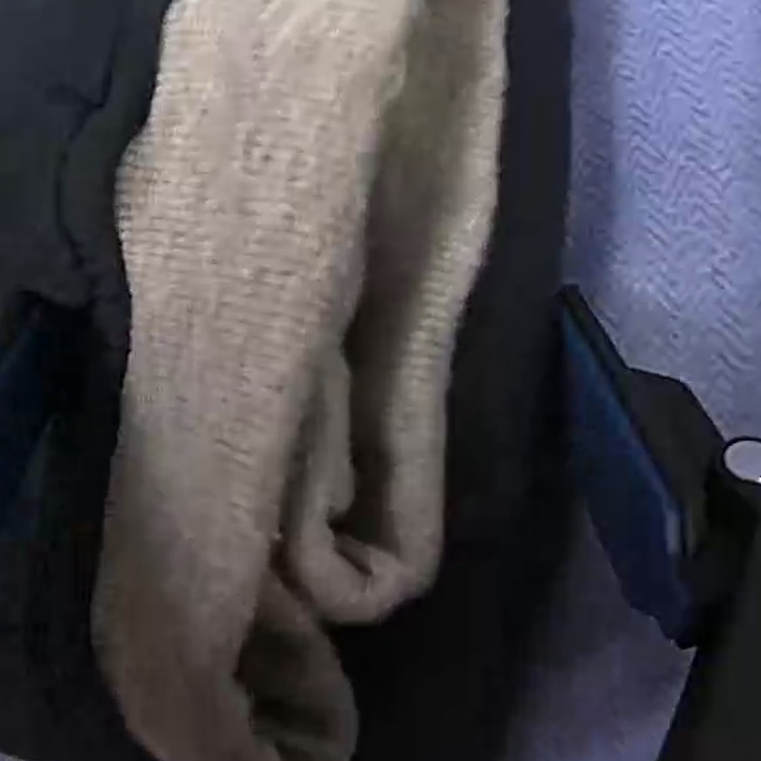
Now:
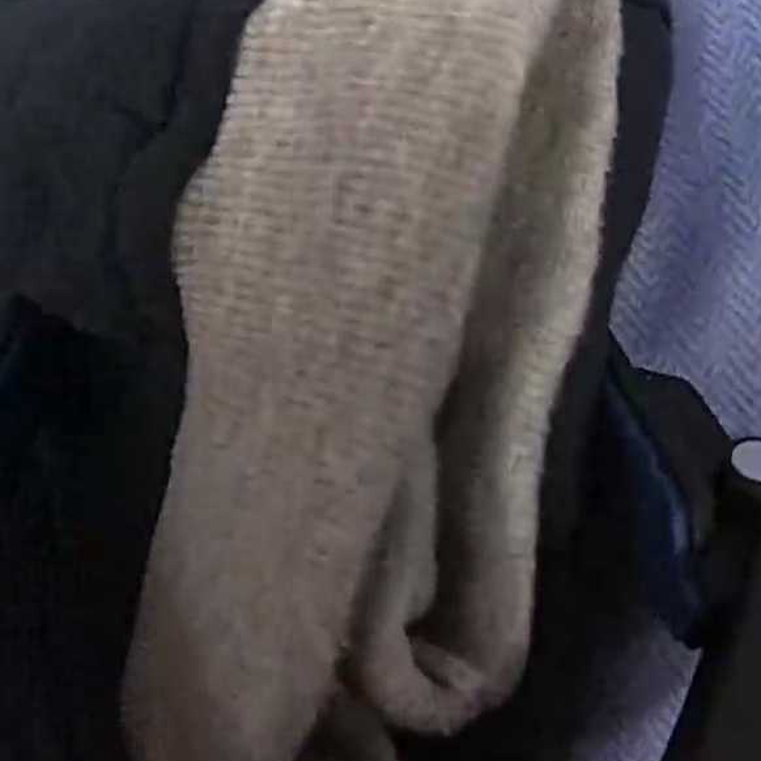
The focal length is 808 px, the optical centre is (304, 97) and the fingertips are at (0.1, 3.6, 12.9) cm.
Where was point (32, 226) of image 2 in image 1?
out of view
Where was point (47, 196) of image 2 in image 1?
[6, 177]
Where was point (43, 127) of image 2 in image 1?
[0, 116]
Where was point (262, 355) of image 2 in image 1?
[192, 294]
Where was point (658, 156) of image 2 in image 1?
[571, 99]
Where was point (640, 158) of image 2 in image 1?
[544, 104]
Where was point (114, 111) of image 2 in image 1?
[59, 96]
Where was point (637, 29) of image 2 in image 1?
out of view
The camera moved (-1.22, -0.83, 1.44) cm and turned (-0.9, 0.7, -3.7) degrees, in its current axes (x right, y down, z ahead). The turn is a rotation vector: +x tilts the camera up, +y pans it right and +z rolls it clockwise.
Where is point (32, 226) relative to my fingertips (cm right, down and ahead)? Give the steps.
Same point in image 1: out of view, so can't triangulate
Depth ≈ 11.9 cm
Right of the camera ≈ -4.2 cm
Down from the camera ≈ 2.0 cm
Offset = (right, down, depth) - fingertips = (-4.2, 2.0, 11.9) - (0.1, 3.6, 12.9) = (-4.3, -1.6, -1.0) cm
Between the fingers? no
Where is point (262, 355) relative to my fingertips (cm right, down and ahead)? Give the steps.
Same point in image 1: (192, 294)
Lens distortion: small
With the camera's turn undone = (192, 294) rotated by (0.9, -0.7, 3.7) degrees = (170, 273)
Parallax in x = 170 - 262 = -92 px
Pixels from centre = 170 - 304 = -134 px
Depth = (focal length · move right - pixels from centre · move ahead) / parallax = (808 · (-1.22) - (-134) · 1.44) / (-92) = (-985.76 - (-192.96)) / (-92) = -792.8 / (-92) = 8.6 cm
Right of the camera ≈ -0.5 cm
Down from the camera ≈ 2.9 cm
Offset = (right, down, depth) - fingertips = (-0.5, 2.9, 8.6) - (0.1, 3.6, 12.9) = (-0.6, -0.7, -4.3) cm
Between the fingers? no
